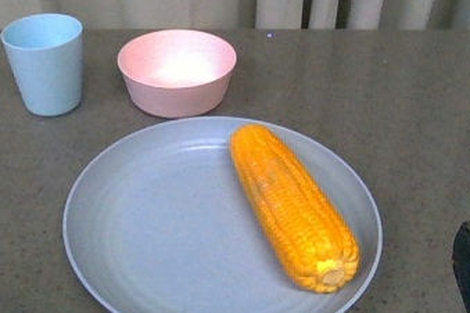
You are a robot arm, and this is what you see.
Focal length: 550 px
- The corn: how far in front of the fingers, along the direction the hand points? Tell me briefly.
- Looks like 183 millimetres.
- What's the image-vertical offset of the plate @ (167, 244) from the gripper's line in the wrist camera? Answer in a sentence.
- I'd say 211 millimetres down.
- right of the claw: the corn? Write 1 for yes and 0 for no.
- 1
- How big is the sideways gap from the hand to the plate, and which way? Answer in a sentence.
- It comes to 17 millimetres left.
- how far do the fingers have to go forward to get to the plate
Tell me briefly.
- The plate: 224 millimetres.
